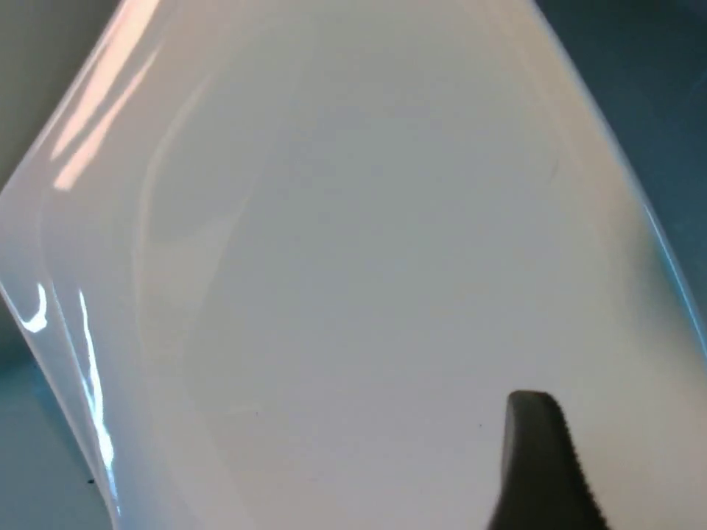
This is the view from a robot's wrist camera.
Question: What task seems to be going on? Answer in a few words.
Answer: Possibly handling a glossy white object

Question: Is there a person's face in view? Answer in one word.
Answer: No

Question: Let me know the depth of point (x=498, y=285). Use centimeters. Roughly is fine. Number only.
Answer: 20

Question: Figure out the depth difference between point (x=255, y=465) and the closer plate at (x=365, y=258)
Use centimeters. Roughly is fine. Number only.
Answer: 4

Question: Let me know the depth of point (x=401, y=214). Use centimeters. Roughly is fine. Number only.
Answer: 22

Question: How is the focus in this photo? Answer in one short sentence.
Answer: The photo is rather soft and blurry.

